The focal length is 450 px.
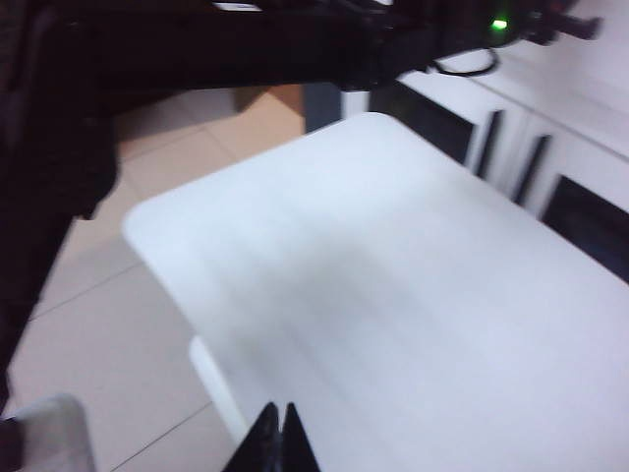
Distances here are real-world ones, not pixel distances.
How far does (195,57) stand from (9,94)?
0.346 ft

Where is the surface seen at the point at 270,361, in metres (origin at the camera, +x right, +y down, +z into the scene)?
(-0.053, 0.135, 0.478)

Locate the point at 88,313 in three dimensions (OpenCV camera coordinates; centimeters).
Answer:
(-75.6, 25.7, 146.9)

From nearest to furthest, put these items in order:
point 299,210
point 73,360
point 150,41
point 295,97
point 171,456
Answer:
point 150,41 < point 299,210 < point 171,456 < point 73,360 < point 295,97

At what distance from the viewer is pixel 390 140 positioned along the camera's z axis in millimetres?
735

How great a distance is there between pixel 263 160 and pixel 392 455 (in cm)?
46.5

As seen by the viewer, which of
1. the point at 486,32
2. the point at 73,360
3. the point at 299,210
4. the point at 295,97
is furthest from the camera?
the point at 295,97

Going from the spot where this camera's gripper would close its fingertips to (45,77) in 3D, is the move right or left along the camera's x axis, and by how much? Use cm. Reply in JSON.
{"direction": "left", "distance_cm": 13.5}

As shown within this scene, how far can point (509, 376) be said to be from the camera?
1.507ft

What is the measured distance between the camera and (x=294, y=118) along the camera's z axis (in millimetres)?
2228

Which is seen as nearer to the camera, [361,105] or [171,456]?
[361,105]

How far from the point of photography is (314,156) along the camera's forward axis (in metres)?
0.71

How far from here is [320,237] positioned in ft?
1.96

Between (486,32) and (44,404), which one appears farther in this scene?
(44,404)

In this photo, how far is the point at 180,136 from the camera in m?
2.16

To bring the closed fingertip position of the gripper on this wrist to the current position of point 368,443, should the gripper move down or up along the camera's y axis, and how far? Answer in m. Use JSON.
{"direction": "down", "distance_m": 0.158}

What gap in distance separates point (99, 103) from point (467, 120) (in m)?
0.56

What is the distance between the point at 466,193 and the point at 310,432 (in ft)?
1.30

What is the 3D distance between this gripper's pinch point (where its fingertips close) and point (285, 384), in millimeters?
384

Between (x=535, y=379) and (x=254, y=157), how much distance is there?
0.50m

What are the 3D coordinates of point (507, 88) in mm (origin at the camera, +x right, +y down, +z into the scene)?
(250, -196, 600)

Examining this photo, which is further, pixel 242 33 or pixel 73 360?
pixel 73 360

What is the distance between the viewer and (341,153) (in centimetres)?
71.5

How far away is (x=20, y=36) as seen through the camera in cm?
22.3

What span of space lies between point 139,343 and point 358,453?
1.15 m

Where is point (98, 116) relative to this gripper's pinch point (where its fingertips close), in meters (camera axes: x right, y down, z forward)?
(-0.124, -0.108, 0.173)

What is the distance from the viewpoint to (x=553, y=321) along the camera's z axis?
0.50m
